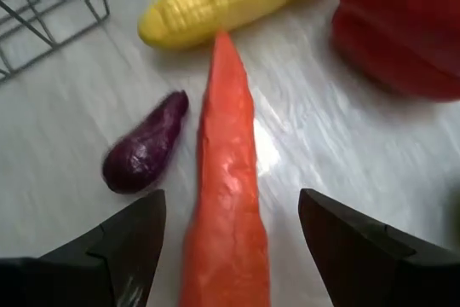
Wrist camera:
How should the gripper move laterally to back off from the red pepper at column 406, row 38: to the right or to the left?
left
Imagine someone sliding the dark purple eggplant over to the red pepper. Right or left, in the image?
right
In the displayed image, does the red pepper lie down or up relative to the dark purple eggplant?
up
